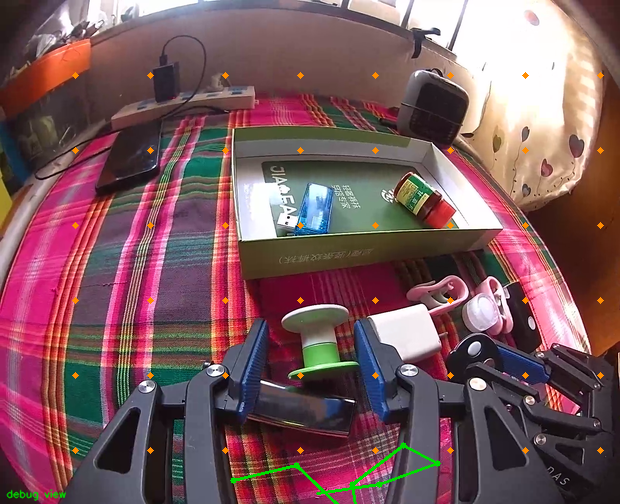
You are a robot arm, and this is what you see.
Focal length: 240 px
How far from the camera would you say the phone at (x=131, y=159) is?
189mm

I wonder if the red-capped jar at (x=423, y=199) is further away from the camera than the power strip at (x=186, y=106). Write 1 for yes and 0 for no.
0

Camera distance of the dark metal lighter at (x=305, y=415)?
96mm

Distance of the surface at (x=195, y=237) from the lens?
156mm

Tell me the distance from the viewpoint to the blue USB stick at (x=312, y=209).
164mm

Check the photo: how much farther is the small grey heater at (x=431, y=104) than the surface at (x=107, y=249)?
148mm

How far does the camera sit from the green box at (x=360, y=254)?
148mm

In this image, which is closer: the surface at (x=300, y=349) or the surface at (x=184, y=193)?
the surface at (x=300, y=349)

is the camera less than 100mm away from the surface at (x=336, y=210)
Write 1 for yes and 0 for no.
0

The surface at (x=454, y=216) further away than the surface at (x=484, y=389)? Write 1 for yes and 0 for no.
1

